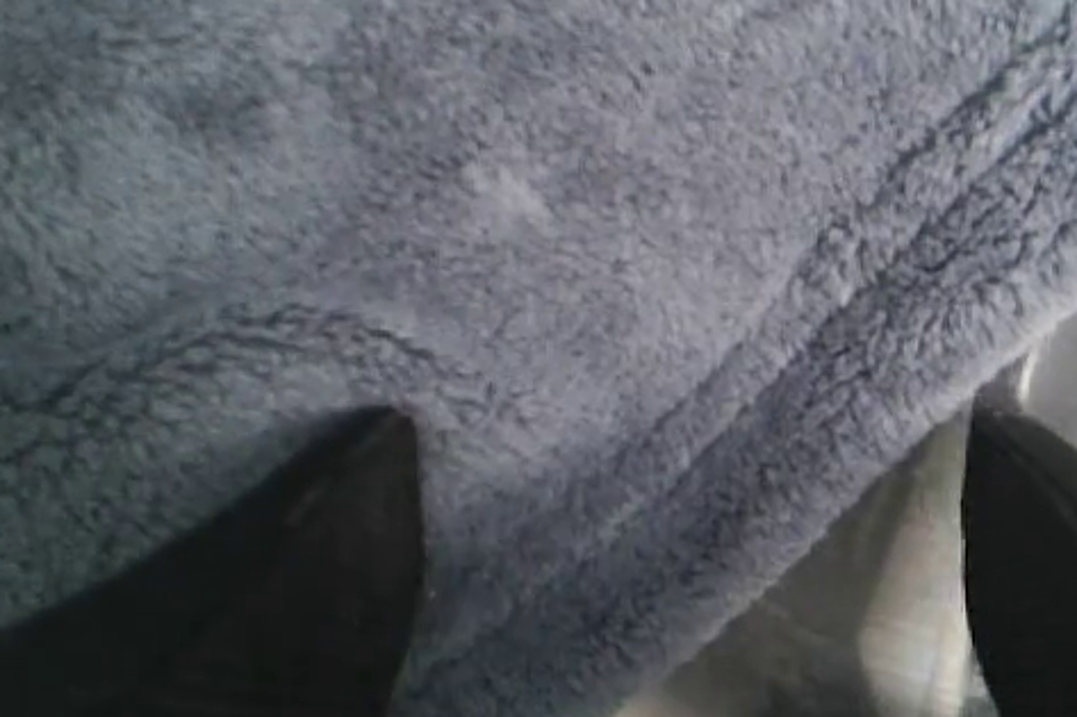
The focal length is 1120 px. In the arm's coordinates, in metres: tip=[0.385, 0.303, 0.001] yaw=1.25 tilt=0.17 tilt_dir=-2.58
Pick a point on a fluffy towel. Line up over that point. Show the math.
Fluffy towel: pixel (645, 112)
Where the gripper would land: (695, 553)
Gap right in the picture ≈ -0.007 m
Gap up in the picture ≈ 0.046 m
Picture right, in the arm's axes = (cos(yaw), sin(yaw)) = (cos(1.25), sin(1.25)) = (0.315, 0.949)
Picture up, in the arm's axes = (-sin(yaw), cos(yaw)) = (-0.949, 0.315)
Move = gap right * picture right + gap up * picture up = -0.007 * (0.315, 0.949) + 0.046 * (-0.949, 0.315) = (-0.046, 0.008) m
Goal = tip + move = (0.385, 0.303) + (-0.046, 0.008) = (0.339, 0.311) m
Distance to move = sqrt((-0.046)^2 + 0.008^2) = 0.047 m
Lined up to begin with (within 0.02 m)? 0.047 >= 0.02, so no
